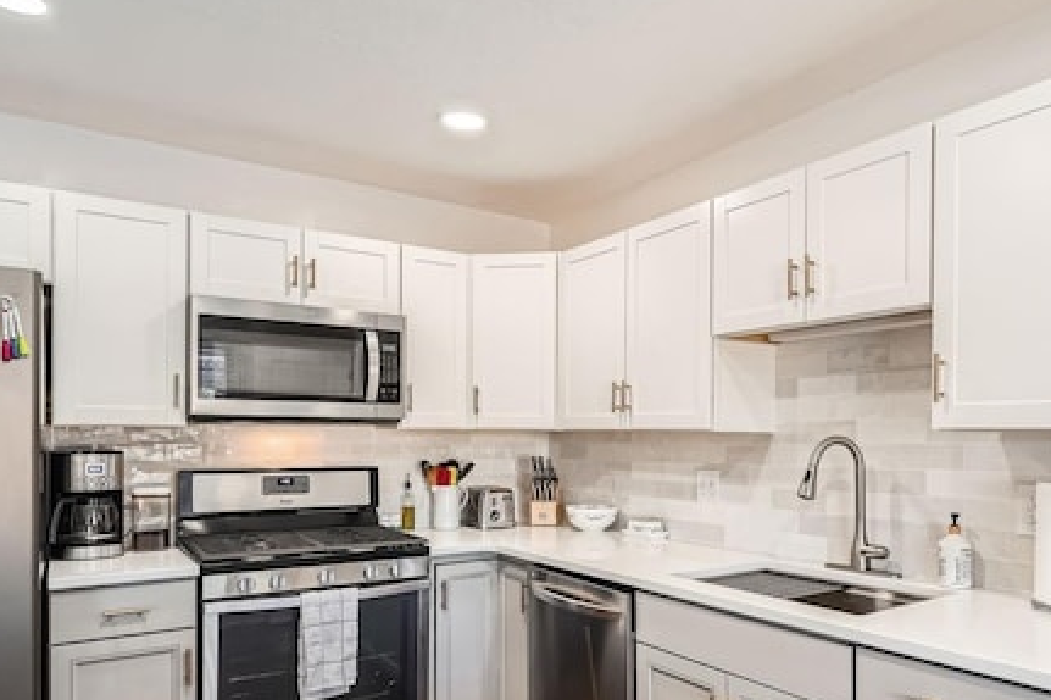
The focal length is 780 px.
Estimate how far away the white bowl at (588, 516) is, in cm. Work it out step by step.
Opposite edges: (565, 515), (618, 515)
Real size ≈ 24.0 cm
Apparent size = 618 - 565 = 53 px
Distance from the camera = focal length * real size / apparent size = 780 * 24.0 / 53 = 353.2 cm
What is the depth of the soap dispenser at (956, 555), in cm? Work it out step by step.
Opposite edges: (956, 512), (956, 588)
Real size ≈ 21.6 cm
Apparent size = 588 - 512 = 76 px
Distance from the camera = focal length * real size / apparent size = 780 * 21.6 / 76 = 221.7 cm
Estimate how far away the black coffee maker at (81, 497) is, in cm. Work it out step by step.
Opposite edges: (86, 448), (86, 557)
Real size ≈ 36.8 cm
Apparent size = 557 - 448 = 109 px
Distance from the camera = focal length * real size / apparent size = 780 * 36.8 / 109 = 263.3 cm
